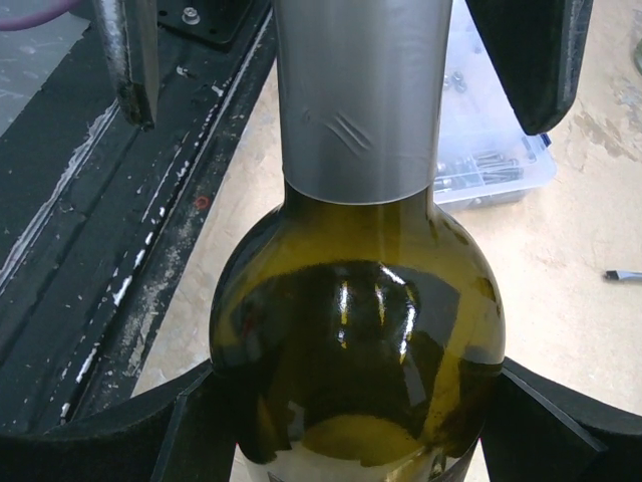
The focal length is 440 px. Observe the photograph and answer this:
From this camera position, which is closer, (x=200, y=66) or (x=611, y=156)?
(x=200, y=66)

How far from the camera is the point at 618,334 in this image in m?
0.314

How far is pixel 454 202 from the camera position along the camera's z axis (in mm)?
309

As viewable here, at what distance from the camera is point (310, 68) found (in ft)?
0.222

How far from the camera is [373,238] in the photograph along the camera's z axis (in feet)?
0.264

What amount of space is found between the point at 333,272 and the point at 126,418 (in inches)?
1.80

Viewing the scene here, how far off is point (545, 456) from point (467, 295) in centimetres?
3.4

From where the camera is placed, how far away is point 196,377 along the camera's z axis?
4.26 inches

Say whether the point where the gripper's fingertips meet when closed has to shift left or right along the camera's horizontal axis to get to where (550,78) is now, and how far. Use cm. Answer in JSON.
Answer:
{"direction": "right", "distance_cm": 4.3}

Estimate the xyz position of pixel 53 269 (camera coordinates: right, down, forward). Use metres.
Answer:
(-0.157, 0.017, 0.273)

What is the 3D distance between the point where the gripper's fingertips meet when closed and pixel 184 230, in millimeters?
193

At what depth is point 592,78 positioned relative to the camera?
1.439 ft

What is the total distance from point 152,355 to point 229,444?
0.535 ft

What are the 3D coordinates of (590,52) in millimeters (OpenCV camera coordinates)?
(301, -211, 456)

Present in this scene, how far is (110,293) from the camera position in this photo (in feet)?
0.896

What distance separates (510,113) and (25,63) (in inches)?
14.22

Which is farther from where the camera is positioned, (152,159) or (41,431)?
(152,159)

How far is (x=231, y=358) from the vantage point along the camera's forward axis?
9.4 centimetres

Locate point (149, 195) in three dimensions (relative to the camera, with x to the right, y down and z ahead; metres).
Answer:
(-0.113, -0.030, 0.304)

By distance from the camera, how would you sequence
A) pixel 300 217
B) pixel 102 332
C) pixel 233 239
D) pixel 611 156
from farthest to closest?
pixel 611 156
pixel 233 239
pixel 102 332
pixel 300 217

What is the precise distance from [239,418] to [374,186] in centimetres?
6.4

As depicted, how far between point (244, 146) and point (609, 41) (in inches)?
17.49

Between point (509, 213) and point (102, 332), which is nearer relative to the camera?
point (102, 332)

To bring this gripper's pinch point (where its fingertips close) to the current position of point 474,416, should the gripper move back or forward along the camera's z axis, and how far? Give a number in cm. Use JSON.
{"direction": "back", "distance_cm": 5.0}

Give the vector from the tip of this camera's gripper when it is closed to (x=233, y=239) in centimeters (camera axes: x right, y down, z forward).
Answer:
(-7.2, -3.9, 15.8)

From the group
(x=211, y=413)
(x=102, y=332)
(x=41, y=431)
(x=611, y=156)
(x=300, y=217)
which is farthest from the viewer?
(x=611, y=156)

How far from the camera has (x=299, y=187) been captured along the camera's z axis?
0.264 ft
